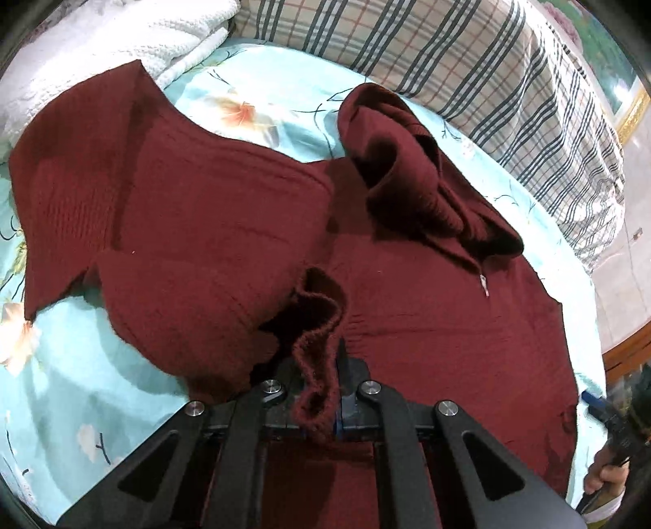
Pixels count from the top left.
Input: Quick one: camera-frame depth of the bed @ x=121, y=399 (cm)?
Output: 7.5 cm
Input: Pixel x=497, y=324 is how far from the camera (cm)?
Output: 20.4 cm
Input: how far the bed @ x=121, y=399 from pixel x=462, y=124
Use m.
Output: 0.505 m
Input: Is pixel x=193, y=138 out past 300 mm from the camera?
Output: No
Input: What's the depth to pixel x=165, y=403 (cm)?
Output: 8.6 cm
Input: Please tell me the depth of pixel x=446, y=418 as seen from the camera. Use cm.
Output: 6.1 cm
